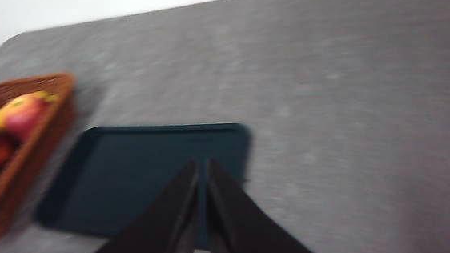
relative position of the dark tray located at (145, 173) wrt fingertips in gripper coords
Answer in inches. 2.7 to the left, 7.8 down and 11.1 forward
